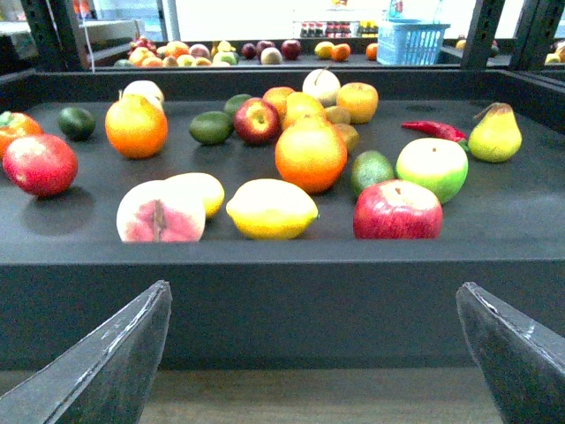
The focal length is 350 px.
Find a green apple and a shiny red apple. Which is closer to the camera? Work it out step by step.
Green apple: at (432, 169), depth ≈ 40.7 cm
Shiny red apple: at (397, 210), depth ≈ 30.1 cm
Depths: 30.1 < 40.7
Closer: shiny red apple
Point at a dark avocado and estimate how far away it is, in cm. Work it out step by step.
Location: (372, 170)
Edge pixels: (351, 180), (388, 159)
Apparent size = √((388 - 351)² + (180 - 159)²) = 43 px
Actual size ≈ 5.7 cm
Distance from the camera = focal length · actual size / apparent size = 350 · 5.7 / 43 = 46.4 cm
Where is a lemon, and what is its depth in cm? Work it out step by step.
Location: (271, 208)
Edge pixels: (226, 209), (318, 209)
Apparent size = 318 - 226 = 92 px
Actual size ≈ 9.1 cm
Distance from the camera = focal length · actual size / apparent size = 350 · 9.1 / 92 = 34.6 cm
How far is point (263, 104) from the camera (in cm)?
60.3
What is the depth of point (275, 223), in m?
0.33
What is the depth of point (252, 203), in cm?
33.1
